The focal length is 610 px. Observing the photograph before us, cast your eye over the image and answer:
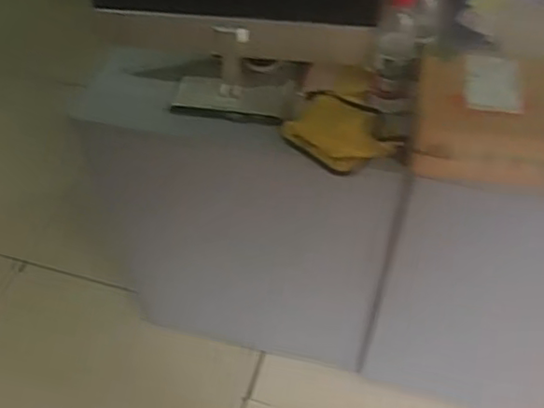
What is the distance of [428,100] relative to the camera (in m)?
0.947

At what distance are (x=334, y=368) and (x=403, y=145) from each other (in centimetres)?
87.6

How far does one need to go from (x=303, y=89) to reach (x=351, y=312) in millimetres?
749

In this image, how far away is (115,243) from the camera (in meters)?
1.717

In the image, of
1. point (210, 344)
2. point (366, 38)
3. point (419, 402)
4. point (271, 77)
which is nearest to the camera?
point (366, 38)

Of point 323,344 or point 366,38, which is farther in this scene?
point 323,344

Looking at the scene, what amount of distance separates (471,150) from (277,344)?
98.1cm

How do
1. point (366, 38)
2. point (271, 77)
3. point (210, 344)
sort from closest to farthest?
1. point (366, 38)
2. point (271, 77)
3. point (210, 344)

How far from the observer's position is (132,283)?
1763 mm

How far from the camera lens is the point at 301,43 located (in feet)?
3.550

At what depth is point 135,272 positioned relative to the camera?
1755mm

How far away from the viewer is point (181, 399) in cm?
166.6

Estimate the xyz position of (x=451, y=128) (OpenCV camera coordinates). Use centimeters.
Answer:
(26.5, -11.1, 92.7)

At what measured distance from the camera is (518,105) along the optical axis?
3.116ft

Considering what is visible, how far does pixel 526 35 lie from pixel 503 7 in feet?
0.250

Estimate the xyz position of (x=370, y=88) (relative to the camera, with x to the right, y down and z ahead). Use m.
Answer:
(0.175, -0.205, 1.113)

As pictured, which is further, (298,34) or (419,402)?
(419,402)

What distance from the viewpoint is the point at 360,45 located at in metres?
1.044

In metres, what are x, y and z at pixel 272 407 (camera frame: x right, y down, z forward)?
(0.001, 0.541, 1.599)

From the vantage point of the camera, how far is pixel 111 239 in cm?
171.1

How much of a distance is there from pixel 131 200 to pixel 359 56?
843 millimetres

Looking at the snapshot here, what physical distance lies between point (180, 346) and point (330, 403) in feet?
1.518

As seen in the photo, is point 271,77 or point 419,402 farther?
point 419,402
